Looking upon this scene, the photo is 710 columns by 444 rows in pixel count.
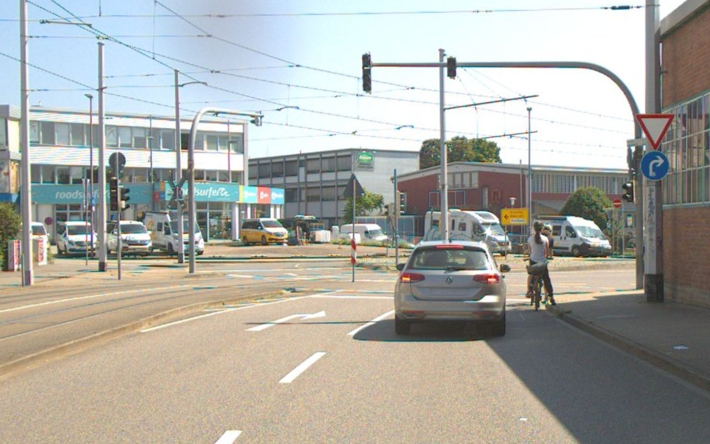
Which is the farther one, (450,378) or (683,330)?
(683,330)

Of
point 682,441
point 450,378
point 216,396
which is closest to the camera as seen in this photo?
point 682,441

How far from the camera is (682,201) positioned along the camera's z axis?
2159 centimetres

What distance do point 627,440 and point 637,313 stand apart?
39.3 feet

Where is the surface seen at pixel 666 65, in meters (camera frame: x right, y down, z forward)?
(6.70, -3.22, 23.03)

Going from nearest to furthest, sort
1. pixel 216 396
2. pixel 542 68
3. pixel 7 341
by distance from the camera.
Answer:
pixel 216 396 → pixel 7 341 → pixel 542 68

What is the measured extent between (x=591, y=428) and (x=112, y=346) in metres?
8.68

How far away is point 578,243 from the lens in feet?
235

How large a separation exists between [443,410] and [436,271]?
7029 millimetres

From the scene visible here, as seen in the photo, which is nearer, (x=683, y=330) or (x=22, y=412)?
(x=22, y=412)

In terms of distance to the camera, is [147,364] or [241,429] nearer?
[241,429]

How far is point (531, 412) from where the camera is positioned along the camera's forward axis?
31.7 ft

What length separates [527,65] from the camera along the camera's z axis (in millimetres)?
31781

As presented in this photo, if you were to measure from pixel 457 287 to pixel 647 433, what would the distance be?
816 centimetres

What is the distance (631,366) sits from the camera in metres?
12.9

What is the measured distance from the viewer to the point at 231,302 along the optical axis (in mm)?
26118

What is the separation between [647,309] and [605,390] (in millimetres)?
9927

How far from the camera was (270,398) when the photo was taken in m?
10.5

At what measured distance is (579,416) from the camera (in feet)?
30.5

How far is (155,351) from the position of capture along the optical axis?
1495cm

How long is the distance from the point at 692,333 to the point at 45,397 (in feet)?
30.0

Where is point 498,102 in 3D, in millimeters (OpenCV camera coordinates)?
(6590, -5227, 49363)

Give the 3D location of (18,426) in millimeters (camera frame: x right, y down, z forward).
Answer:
(-2753, 1593, 9027)
